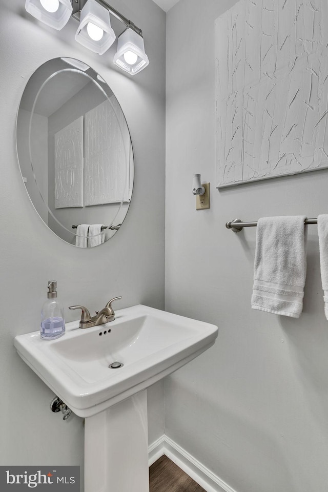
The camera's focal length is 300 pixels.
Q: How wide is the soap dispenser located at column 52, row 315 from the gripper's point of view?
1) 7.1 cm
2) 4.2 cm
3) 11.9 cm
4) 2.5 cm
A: 1
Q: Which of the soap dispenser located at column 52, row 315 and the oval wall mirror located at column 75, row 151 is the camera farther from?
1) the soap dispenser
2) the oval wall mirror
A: 2
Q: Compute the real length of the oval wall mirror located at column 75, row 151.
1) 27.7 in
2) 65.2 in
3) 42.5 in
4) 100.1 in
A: 1
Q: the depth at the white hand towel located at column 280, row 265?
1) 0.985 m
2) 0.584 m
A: 1
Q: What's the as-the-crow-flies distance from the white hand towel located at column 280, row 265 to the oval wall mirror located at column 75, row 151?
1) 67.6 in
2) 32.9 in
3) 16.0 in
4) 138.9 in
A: 2
